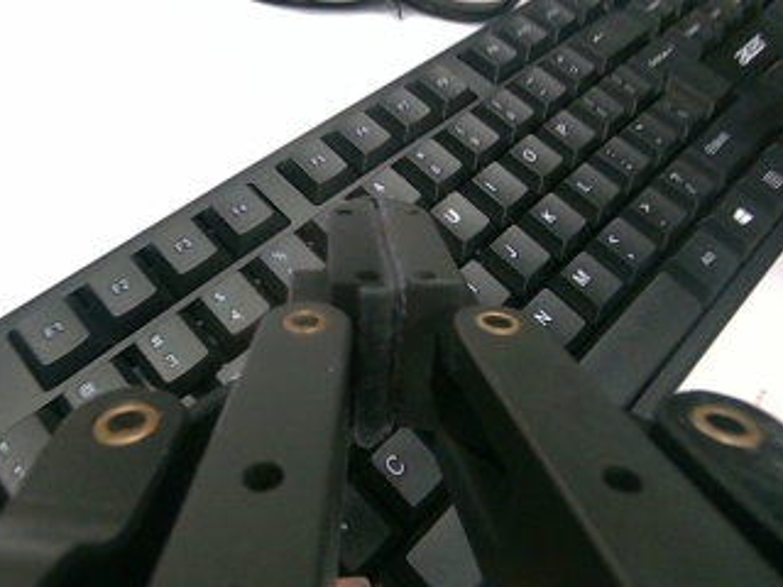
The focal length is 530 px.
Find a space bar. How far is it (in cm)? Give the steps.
Pixel: (625, 358)
Edges: (620, 319), (664, 358)
Size in pixels = √((664 − 620)² + (358 − 319)²) = 59 px
Actual size ≈ 1.5 cm
Depth = focal length × actual size ÷ size in pixels = 530 × 1.5 ÷ 59 = 13.5 cm
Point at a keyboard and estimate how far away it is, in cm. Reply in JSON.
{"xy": [615, 143], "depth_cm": 17.3}
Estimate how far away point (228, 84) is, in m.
0.202
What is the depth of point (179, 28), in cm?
21.7
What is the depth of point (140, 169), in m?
0.178
